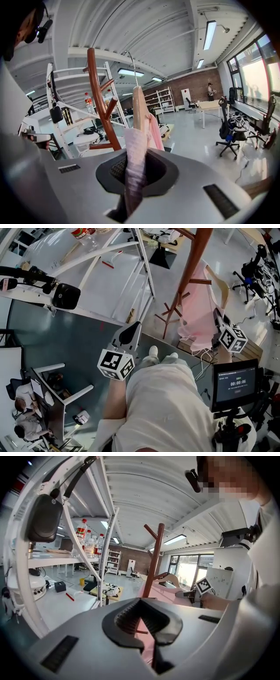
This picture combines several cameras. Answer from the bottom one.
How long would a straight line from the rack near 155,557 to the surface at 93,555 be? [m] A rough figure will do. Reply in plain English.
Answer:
The vector from the rack near 155,557 to the surface at 93,555 has a length of 0.5 meters.
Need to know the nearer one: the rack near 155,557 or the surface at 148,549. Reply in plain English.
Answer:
Of the rack near 155,557 and the surface at 148,549, nearest the camera position is the rack near 155,557.
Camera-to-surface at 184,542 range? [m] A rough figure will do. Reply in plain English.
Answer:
The camera sees the surface at 184,542 at a depth of 2.9 meters.
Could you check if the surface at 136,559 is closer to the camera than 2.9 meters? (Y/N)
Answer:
N.
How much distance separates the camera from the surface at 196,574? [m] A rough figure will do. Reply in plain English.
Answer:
From the look of it, the surface at 196,574 is 2.8 meters from the camera.
